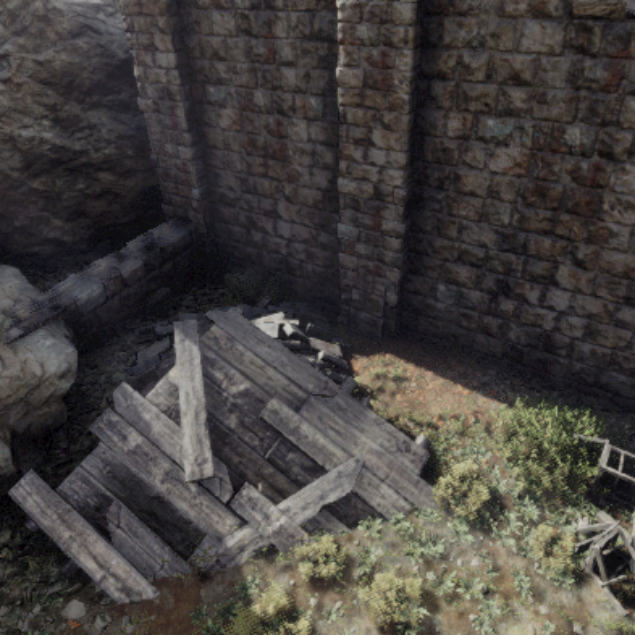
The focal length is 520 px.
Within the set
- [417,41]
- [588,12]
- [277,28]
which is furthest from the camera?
[277,28]

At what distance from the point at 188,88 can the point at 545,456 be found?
952 cm

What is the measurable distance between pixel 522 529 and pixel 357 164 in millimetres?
6180

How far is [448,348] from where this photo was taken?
429 inches

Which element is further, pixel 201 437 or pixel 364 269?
pixel 364 269

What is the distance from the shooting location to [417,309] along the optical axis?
10711 mm

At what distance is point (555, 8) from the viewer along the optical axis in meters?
6.50

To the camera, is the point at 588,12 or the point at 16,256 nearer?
the point at 588,12

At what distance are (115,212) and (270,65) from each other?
6331 millimetres

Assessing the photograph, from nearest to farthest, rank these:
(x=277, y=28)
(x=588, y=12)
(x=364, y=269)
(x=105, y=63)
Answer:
(x=588, y=12)
(x=277, y=28)
(x=364, y=269)
(x=105, y=63)

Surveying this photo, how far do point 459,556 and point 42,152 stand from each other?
38.7 feet

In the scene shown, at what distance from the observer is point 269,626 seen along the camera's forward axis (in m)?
6.69

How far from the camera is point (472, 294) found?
9843 mm

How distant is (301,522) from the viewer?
297 inches

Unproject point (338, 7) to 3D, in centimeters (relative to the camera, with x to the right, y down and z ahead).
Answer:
(33, -489, 751)

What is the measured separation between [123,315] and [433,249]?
6.63 m

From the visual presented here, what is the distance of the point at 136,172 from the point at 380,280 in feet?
22.9

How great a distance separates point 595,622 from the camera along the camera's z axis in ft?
21.9

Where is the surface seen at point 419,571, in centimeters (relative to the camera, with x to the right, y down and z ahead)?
(132, 319, 721)

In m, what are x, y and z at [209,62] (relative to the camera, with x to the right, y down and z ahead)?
(-2.18, -5.16, 9.78)

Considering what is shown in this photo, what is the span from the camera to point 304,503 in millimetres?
7660

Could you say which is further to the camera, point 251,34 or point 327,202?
point 327,202

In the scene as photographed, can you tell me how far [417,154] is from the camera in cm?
871
